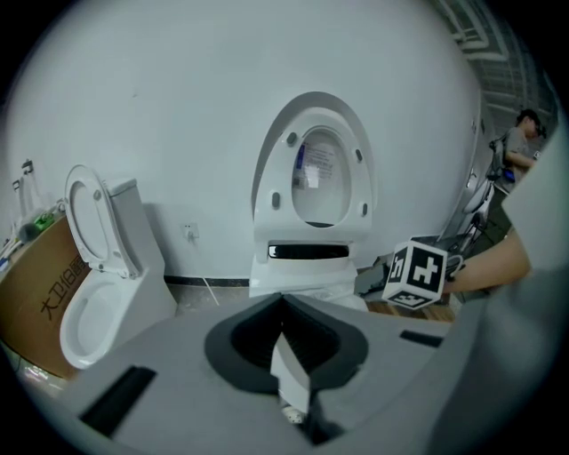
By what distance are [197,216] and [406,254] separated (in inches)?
25.94

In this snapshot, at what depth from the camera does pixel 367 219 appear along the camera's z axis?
406mm

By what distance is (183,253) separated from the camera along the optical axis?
0.603m

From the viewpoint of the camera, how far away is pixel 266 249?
393 millimetres

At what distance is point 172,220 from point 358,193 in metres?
0.752

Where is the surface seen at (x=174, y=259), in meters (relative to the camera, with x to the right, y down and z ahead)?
(-0.607, 0.180, 0.613)

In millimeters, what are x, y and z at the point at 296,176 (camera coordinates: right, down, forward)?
(39, -164, 413)

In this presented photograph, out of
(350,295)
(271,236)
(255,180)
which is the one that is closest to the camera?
(255,180)

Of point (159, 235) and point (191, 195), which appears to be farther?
point (159, 235)

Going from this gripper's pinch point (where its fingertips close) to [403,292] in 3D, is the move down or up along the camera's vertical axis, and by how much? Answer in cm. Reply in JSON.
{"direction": "down", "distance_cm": 2.9}

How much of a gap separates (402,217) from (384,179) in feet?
1.322

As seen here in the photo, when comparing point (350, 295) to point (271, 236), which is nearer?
point (271, 236)

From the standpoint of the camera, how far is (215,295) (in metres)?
0.721

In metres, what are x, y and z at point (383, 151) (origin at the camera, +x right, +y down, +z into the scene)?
(0.469, -0.360, 0.499)

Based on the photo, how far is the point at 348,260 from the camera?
0.474 m

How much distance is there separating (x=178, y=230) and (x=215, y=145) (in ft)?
1.374

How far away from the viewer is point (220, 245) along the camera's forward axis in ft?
2.021

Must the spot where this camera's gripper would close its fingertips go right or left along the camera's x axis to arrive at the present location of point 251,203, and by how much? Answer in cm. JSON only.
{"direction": "left", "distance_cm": 9.4}

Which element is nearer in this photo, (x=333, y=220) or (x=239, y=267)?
(x=333, y=220)

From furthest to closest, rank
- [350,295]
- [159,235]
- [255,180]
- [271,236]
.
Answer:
[159,235] → [350,295] → [271,236] → [255,180]

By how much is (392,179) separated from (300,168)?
56.7 centimetres

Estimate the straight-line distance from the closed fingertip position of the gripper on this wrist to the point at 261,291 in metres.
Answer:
0.334

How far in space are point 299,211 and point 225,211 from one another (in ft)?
1.010

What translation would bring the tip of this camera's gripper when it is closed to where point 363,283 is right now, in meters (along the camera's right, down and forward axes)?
(0.171, 0.073, 0.156)

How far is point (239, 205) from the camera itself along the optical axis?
1.742 ft

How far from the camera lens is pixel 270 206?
0.341 meters

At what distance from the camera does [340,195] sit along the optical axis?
1.479ft
